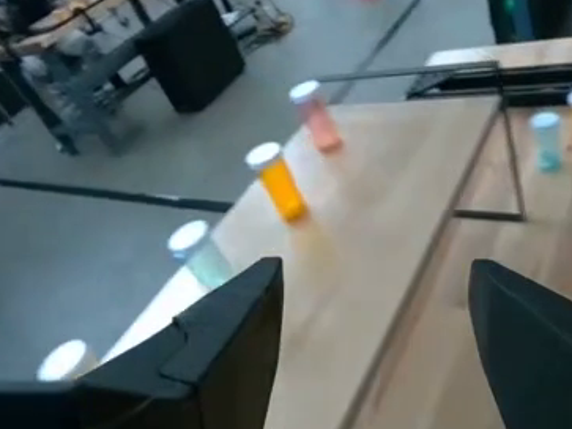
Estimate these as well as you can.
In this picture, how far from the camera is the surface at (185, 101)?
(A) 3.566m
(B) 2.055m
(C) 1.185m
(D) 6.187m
A
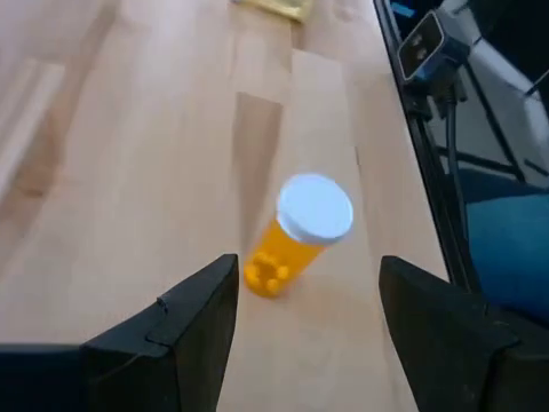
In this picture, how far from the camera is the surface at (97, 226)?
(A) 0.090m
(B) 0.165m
B
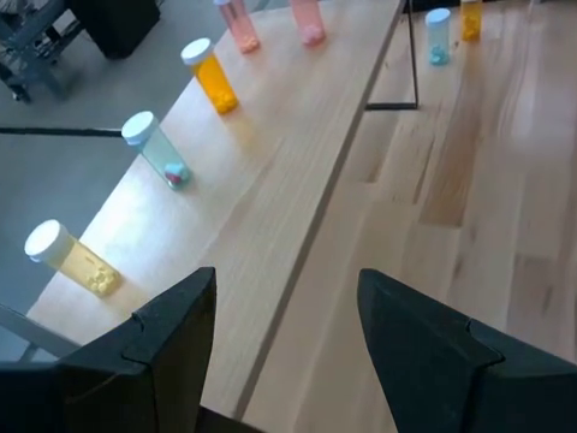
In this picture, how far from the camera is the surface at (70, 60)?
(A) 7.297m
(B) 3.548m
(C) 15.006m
B
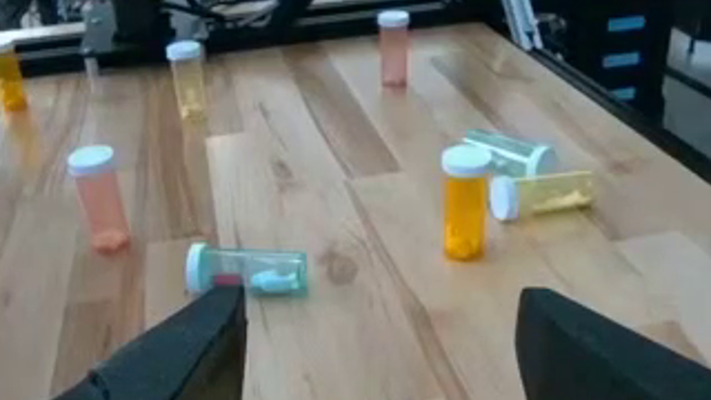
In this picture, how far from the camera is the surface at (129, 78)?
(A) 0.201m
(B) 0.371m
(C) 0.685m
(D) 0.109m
C
